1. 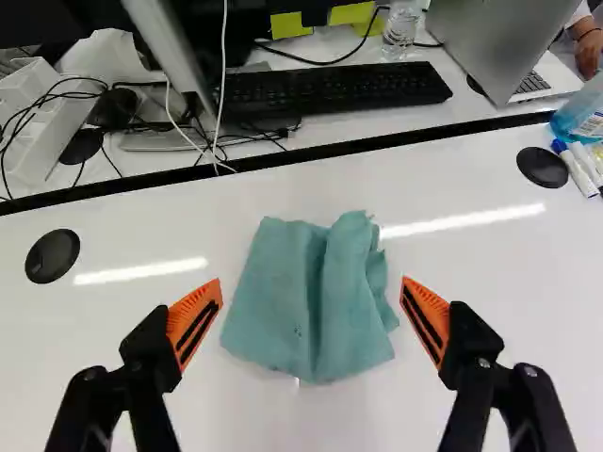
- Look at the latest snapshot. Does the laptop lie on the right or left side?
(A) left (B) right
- B
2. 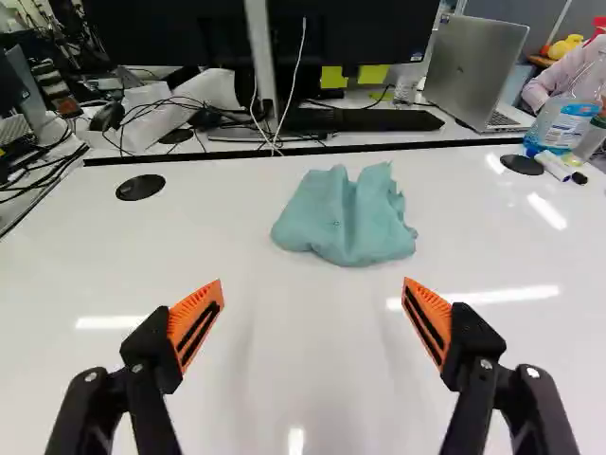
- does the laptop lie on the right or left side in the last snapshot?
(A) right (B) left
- A
